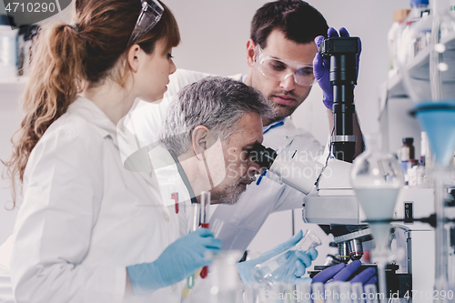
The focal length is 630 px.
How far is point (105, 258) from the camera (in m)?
1.05
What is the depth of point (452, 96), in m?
0.78
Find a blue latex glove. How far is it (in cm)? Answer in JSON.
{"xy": [174, 262], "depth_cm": 103.6}
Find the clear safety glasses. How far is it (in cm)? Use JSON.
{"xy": [284, 68], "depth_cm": 144.1}
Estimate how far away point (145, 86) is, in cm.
114.9
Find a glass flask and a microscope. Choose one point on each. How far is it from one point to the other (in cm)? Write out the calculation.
Glass flask: at (284, 261), depth ≈ 105.6 cm
Microscope: at (336, 172), depth ≈ 101.0 cm
Difference in the image plane ≈ 17.0 cm
Depth difference = 105.6 - 101.0 = 4.6 cm
Straight-line distance = √(difference in the image plane² + depth difference²) = √(17.0² + 4.6²) = 17.6 cm
